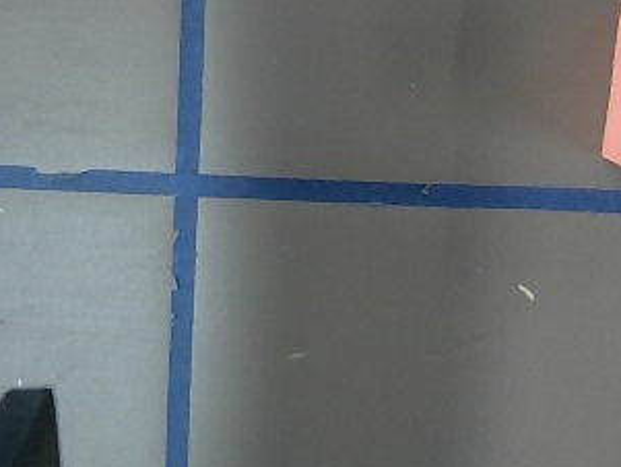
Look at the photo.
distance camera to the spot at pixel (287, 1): 0.38 meters
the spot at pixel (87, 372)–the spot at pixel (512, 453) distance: 0.19 meters
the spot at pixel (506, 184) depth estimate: 0.40 meters
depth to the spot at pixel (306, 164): 0.40 meters
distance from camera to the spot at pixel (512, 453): 0.44 meters
